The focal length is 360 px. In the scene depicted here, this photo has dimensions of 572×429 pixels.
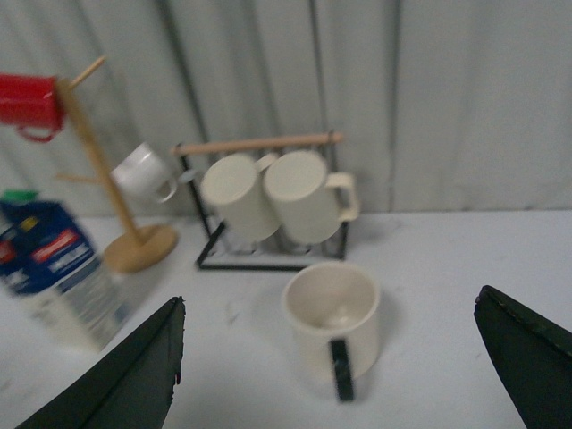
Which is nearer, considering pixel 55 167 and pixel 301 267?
pixel 301 267

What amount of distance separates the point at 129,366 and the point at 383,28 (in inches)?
17.99

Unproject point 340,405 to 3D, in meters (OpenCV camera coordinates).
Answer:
(0.052, 0.180, 0.341)

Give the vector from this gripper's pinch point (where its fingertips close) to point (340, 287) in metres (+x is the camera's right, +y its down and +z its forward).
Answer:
(0.053, 0.054, 0.296)

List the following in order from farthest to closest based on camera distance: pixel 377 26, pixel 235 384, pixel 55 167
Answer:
pixel 55 167 → pixel 377 26 → pixel 235 384

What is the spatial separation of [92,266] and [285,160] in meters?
0.270

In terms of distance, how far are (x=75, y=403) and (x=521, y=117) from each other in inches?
21.03

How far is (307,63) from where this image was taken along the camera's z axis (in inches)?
17.75

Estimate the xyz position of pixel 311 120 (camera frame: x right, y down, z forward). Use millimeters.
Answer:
(35, -138, 499)

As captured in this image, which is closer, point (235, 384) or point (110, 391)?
point (110, 391)

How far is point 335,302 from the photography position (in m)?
0.418

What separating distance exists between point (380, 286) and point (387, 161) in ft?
0.612

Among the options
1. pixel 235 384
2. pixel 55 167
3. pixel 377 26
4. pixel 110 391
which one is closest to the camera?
pixel 110 391

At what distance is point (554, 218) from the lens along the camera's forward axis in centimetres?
51.2

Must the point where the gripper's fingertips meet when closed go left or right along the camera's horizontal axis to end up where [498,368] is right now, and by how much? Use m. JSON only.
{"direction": "right", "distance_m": 0.046}

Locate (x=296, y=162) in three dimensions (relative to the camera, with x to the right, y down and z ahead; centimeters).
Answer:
(1.1, -6.6, 41.8)

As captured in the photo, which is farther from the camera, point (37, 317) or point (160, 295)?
point (160, 295)

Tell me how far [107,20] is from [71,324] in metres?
0.398

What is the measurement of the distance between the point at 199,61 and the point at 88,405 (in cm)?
50.4

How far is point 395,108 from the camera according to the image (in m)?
0.470

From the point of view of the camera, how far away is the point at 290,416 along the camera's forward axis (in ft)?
1.119

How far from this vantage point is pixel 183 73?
514mm

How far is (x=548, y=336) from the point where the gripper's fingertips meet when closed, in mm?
54

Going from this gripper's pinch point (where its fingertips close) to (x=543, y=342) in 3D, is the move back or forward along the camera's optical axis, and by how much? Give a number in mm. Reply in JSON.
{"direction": "back", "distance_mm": 26}

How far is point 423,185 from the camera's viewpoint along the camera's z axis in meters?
0.542

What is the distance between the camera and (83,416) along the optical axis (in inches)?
2.37

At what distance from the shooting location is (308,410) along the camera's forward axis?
342mm
